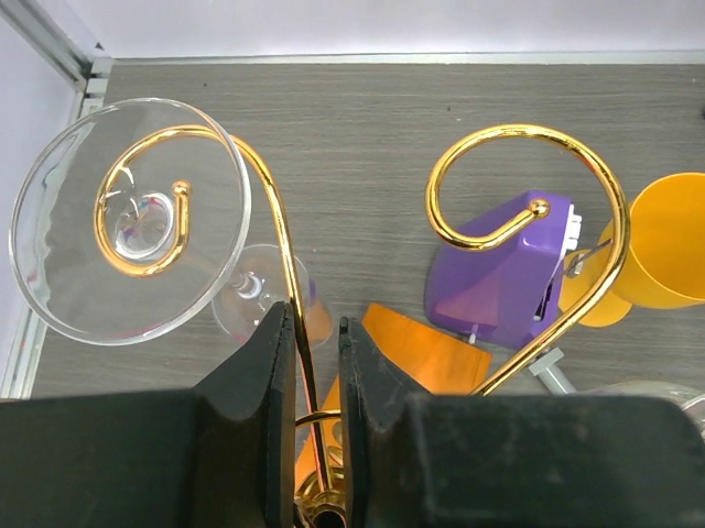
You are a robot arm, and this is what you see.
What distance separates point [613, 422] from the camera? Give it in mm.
34 mm
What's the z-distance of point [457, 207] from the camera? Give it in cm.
49.3 cm
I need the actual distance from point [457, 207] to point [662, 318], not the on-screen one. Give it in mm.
214 mm
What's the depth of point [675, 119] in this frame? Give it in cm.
49.7 cm
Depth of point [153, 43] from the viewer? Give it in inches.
22.3 in
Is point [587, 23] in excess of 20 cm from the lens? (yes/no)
yes
